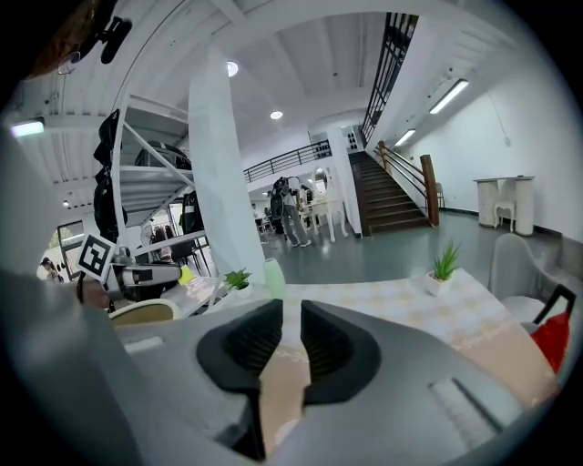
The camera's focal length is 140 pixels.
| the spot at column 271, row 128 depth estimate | 5381 mm |
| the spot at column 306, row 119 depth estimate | 5144 mm |
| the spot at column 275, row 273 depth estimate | 384 mm |
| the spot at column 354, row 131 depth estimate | 5093 mm |
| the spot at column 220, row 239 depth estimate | 729 mm |
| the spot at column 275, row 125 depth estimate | 5309 mm |
